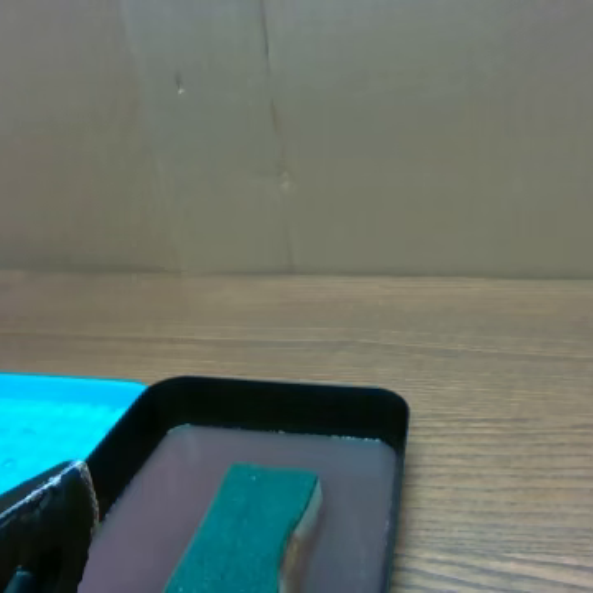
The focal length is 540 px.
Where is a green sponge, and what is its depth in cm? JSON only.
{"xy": [256, 527], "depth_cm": 27.2}
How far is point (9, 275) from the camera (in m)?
0.70
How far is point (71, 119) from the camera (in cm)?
61.0
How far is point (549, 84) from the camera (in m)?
0.52
